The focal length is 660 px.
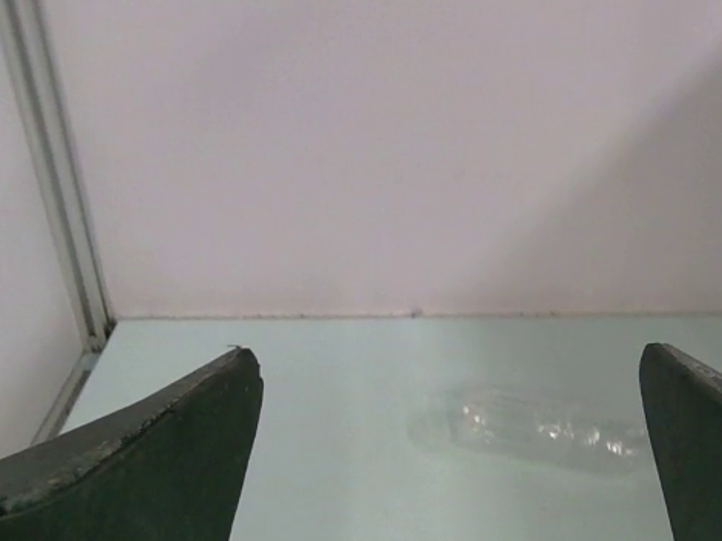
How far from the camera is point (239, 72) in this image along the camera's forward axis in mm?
687

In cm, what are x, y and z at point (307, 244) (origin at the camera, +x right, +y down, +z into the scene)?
(-5.9, -3.0, 78.1)

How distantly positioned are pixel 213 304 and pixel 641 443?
0.51 meters

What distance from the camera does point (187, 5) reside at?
2.157ft

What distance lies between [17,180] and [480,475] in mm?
513

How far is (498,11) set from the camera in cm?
65.4

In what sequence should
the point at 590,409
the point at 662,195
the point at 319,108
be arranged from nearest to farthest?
the point at 590,409 < the point at 319,108 < the point at 662,195

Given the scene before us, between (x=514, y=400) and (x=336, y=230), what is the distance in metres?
0.28

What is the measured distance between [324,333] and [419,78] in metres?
0.31

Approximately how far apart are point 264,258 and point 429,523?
0.37 metres

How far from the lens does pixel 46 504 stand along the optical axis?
77mm

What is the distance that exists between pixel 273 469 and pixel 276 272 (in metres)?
0.26

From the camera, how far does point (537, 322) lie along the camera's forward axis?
2.633 ft

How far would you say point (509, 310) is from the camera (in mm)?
831

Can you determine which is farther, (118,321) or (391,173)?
(118,321)

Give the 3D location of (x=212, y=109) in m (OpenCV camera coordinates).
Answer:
(-0.149, -0.165, 0.706)

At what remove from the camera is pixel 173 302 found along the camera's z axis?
818 millimetres

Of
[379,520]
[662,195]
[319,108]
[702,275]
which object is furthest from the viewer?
[702,275]

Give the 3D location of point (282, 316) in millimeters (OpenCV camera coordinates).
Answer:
(-91, 56, 817)

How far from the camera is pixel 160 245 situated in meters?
0.78

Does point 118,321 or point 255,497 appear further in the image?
point 118,321

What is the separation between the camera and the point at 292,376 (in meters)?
0.72

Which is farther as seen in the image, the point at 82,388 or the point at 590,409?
the point at 82,388
